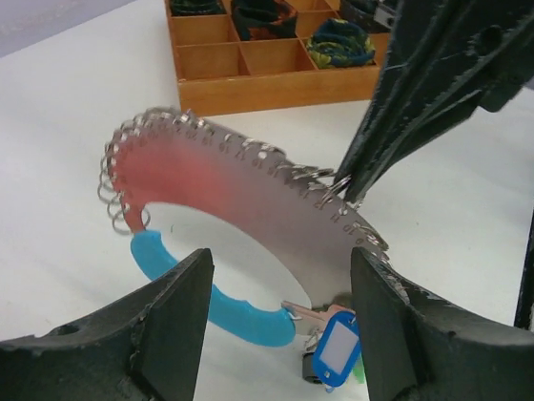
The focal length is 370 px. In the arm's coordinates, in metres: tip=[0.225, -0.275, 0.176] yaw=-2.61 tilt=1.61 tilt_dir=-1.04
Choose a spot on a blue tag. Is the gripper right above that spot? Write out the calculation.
Blue tag: pixel (338, 350)
Going straight down, the gripper lands at: (270, 383)
Error right in the image ≈ 0.034 m
Error up in the image ≈ -0.011 m (as if seen from straight overhead; perspective puts the point's pixel above the landing spot)
Image right, in the arm's axes = (cos(yaw), sin(yaw)) = (cos(-2.61), sin(-2.61)) = (-0.862, -0.507)
Image up, in the arm's axes = (-sin(yaw), cos(yaw)) = (0.507, -0.862)
Move = error right × image right + error up × image up = 0.034 × (-0.862, -0.507) + (-0.011) × (0.507, -0.862) = (-0.035, -0.008) m
Goal = tip + move = (0.225, -0.275) + (-0.035, -0.008) = (0.190, -0.283) m
Distance to move = √((-0.035)² + (-0.008)²) = 0.036 m
Lined up (within 0.02 m)? 0.036 ≥ 0.02, so no
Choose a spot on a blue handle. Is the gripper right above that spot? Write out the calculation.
Blue handle: pixel (257, 327)
Going straight down, the gripper lands at: (270, 383)
Error right in the image ≈ -0.009 m
Error up in the image ≈ 0.014 m
Image right, in the arm's axes = (cos(yaw), sin(yaw)) = (cos(-2.61), sin(-2.61)) = (-0.862, -0.507)
Image up, in the arm's axes = (-sin(yaw), cos(yaw)) = (0.507, -0.862)
Move = error right × image right + error up × image up = -0.009 × (-0.862, -0.507) + 0.014 × (0.507, -0.862) = (0.015, -0.008) m
Goal = tip + move = (0.225, -0.275) + (0.015, -0.008) = (0.240, -0.283) m
Distance to move = √(0.015² + (-0.008)²) = 0.017 m
Lined up (within 0.02 m)? 0.017 < 0.02, so yes
